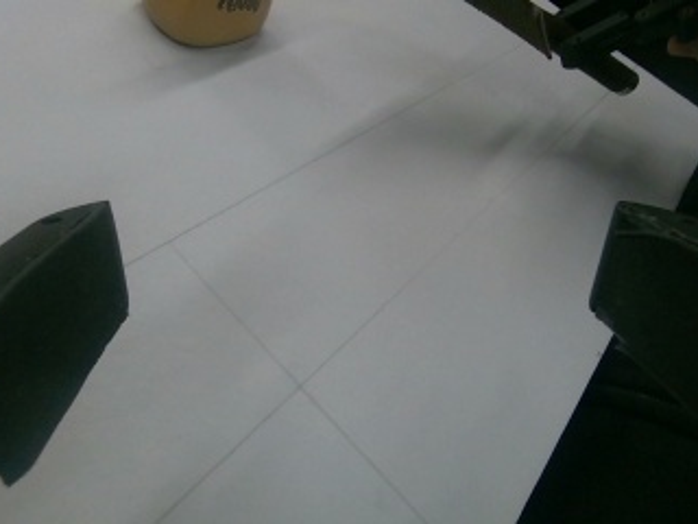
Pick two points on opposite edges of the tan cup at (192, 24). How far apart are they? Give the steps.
True span ≈ 7.0 cm
Endpoints: (153, 24), (262, 24)
Apparent span = 262 - 153 = 109 px
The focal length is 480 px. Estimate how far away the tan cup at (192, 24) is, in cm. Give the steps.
Depth = focal length × true span / apparent span = 480 × 7.0 / 109 = 30.8 cm
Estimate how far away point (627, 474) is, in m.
0.240
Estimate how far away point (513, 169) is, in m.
0.349
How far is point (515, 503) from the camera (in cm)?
21.3
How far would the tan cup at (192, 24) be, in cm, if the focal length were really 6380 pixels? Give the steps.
Depth = focal length × true span / apparent span = 6380 × 7.0 / 109 = 409.7 cm
